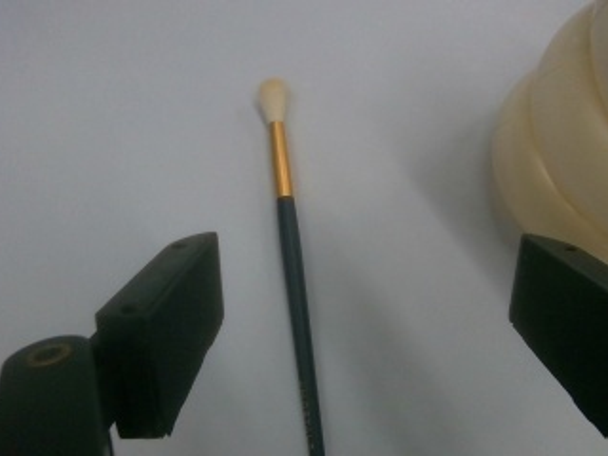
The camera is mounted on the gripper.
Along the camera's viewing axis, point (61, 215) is 17.4 centimeters out.
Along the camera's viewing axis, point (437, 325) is 16.4 centimeters out.
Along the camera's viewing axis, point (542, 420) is 15.4 centimeters out.
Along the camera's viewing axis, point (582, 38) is 12.6 centimeters out.
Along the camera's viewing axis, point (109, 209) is 17.5 centimeters out.
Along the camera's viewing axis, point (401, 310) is 16.5 centimeters out.
